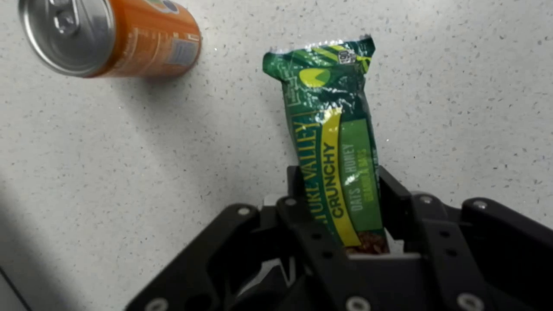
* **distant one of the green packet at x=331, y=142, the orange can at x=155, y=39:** orange can
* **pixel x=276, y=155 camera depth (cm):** 26.5
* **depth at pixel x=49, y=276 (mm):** 343
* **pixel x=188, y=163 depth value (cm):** 28.1
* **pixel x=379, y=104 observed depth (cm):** 24.0
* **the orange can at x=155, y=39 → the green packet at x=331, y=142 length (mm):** 124
